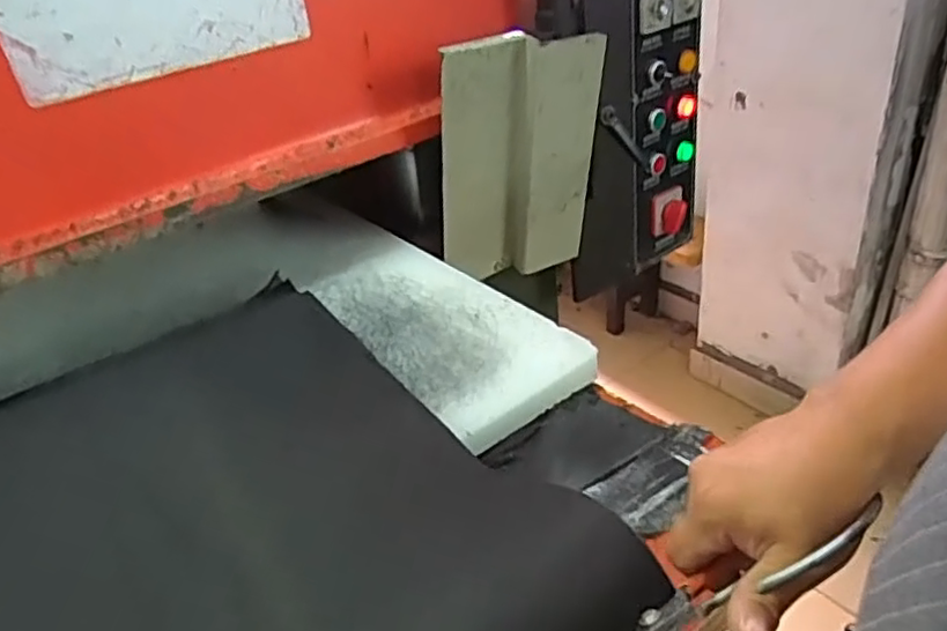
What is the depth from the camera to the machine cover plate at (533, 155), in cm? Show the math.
Edge pixels: (519, 30), (519, 275)
Actual size across the view ≈ 27.2 cm
Size in pixels = 275 − 30 = 245 px
Focal length ≈ 740 px
Distance from the camera = focal length × actual size / size in pixels = 740 × 27.2 / 245 = 82.2 cm
